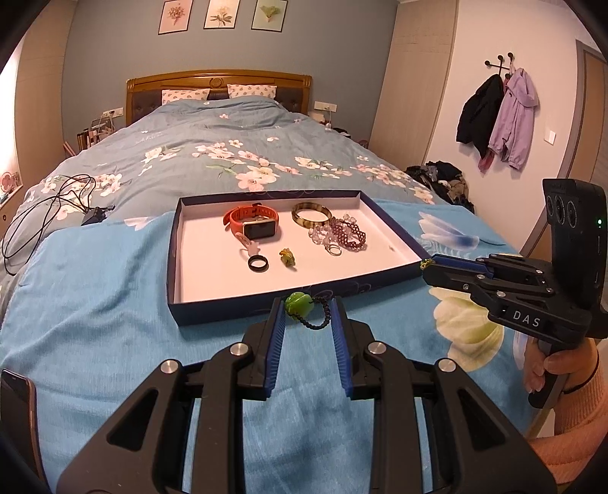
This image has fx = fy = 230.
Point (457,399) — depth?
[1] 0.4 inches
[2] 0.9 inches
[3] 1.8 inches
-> 3
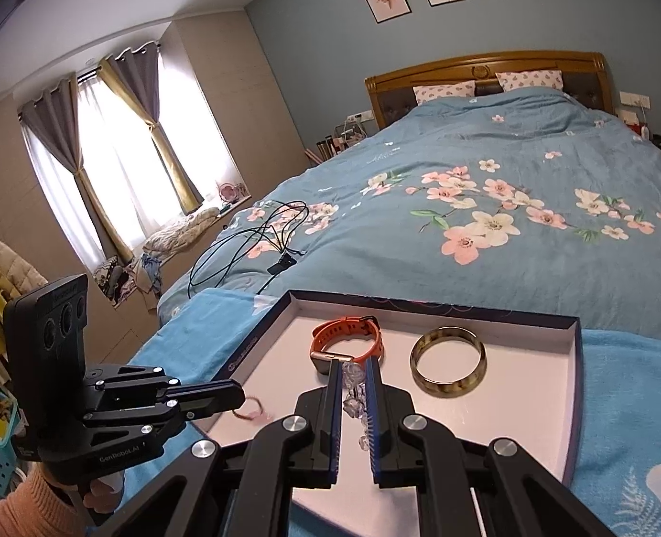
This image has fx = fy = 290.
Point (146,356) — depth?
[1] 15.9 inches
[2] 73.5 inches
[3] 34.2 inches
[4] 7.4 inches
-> 1
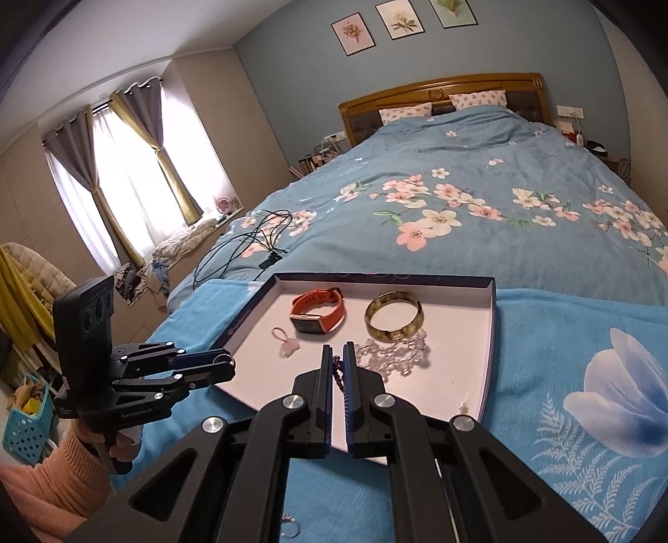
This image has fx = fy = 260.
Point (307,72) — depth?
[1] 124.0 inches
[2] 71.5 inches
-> 2
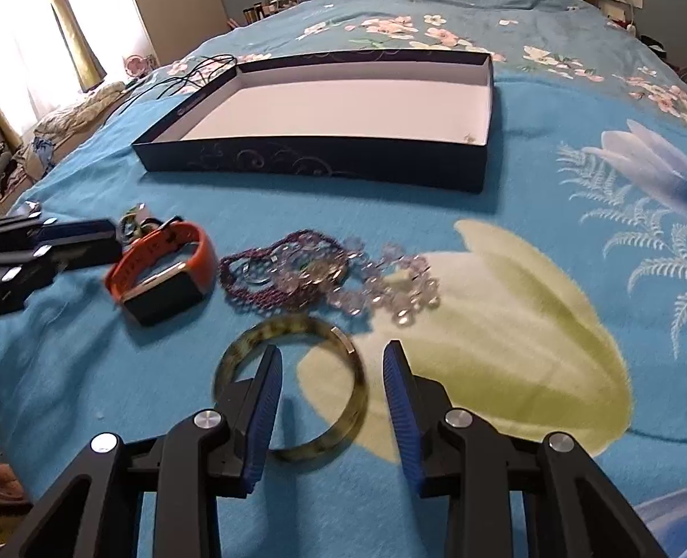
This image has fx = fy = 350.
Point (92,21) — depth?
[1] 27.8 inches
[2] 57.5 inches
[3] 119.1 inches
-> 2
